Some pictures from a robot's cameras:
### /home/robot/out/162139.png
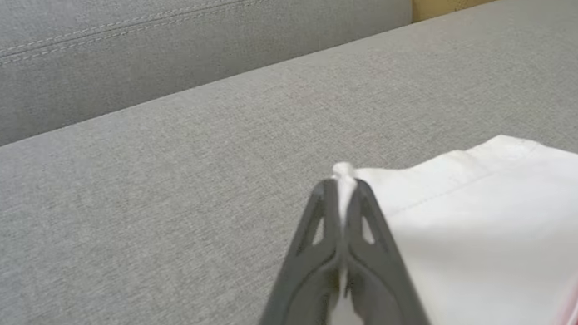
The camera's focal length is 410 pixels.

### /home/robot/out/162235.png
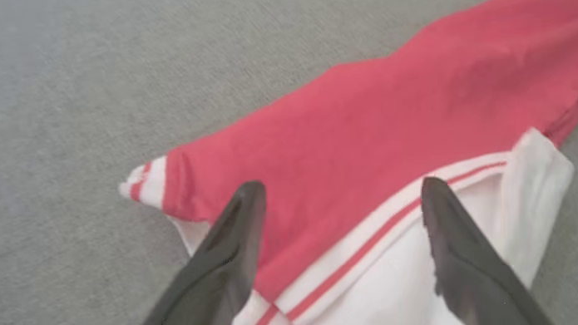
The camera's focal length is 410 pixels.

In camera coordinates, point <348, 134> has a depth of 7 in.
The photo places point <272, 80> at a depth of 10 in.
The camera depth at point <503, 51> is 9 in.
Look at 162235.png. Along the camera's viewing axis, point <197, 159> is 7 in out.
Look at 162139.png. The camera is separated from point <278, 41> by 16 in.
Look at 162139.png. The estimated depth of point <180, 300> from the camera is 7 in.
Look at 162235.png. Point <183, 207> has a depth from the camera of 6 in.
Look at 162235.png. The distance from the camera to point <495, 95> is 8 in.
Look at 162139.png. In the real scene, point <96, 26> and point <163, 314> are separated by 10 in, point to point.
